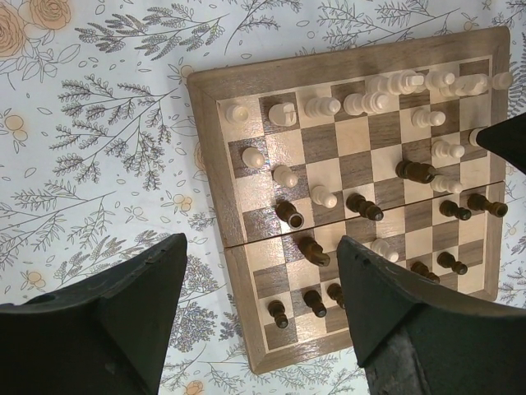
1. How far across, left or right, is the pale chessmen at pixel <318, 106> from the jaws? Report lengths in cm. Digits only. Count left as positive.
-4.3
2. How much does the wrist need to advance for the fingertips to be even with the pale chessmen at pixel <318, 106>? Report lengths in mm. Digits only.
137
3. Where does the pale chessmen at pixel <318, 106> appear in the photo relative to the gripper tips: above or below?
above
